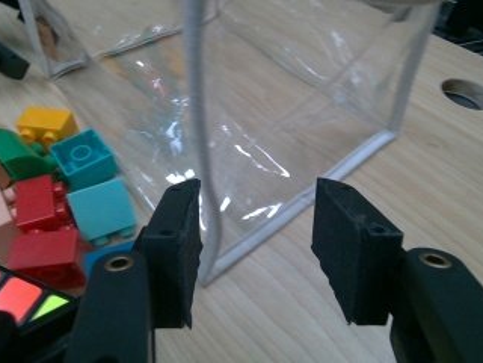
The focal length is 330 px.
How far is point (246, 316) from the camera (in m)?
0.18
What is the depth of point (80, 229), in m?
0.18
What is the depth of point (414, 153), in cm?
26.2
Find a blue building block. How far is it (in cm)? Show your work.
Location: (83, 155)
Endpoints: (61, 169), (110, 149)
Apparent span = sqrt((110 - 61)^2 + (169 - 149)^2) = 53 px
Real span ≈ 3.1 cm
Depth = focal length * real span / apparent span = 330 * 3.1 / 53 = 19.3 cm
